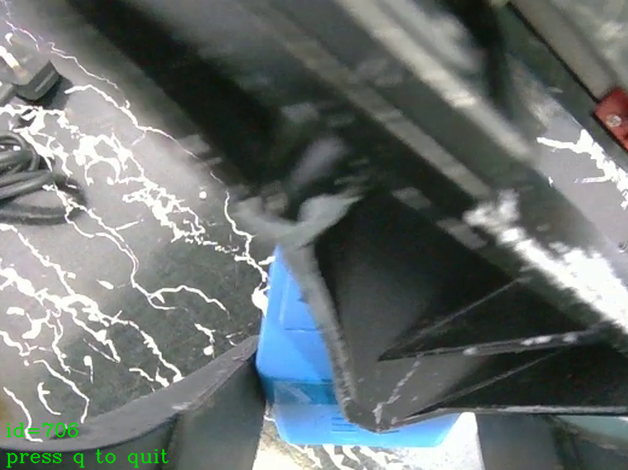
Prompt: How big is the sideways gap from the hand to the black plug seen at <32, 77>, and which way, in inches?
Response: Left: 10.6 in

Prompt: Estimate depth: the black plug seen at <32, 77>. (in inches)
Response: Roughly 14.3 in

